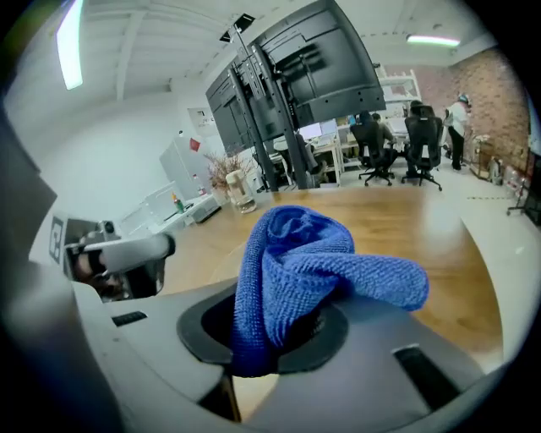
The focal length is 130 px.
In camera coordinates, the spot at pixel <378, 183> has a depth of 170.8 centimetres.
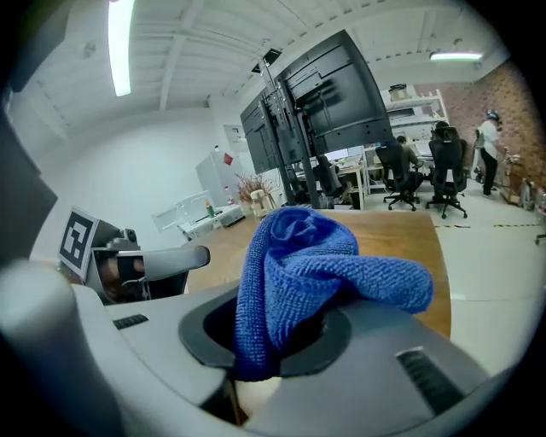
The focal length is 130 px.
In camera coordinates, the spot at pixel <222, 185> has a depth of 171.2 centimetres.
